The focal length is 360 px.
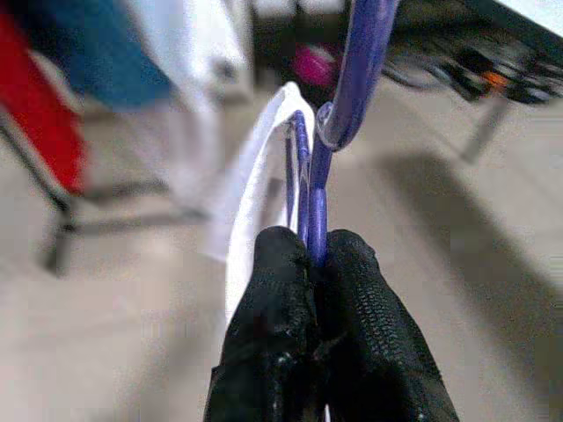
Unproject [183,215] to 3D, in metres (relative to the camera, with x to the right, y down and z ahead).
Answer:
(-0.275, 0.026, 0.995)

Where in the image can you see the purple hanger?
[338, 133]

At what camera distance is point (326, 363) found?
6.0cm

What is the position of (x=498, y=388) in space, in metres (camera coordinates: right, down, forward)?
(0.490, 0.411, 0.800)

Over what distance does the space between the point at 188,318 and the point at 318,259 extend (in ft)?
2.667

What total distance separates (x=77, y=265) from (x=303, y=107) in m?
0.916

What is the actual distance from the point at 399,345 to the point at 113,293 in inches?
36.24

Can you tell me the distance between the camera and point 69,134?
77.7 cm

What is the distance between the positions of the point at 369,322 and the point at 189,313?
835 mm

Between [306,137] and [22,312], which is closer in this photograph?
[306,137]

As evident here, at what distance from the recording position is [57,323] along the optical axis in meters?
0.814

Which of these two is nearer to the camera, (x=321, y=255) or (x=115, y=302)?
(x=321, y=255)

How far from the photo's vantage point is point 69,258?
0.903 m

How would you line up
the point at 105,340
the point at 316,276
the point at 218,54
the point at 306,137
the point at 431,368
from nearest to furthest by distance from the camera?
the point at 431,368 < the point at 316,276 < the point at 306,137 < the point at 218,54 < the point at 105,340

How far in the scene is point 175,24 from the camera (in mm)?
589

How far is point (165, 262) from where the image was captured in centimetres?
90.3

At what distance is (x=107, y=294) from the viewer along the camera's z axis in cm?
85.2

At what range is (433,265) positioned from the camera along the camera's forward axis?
0.956 meters
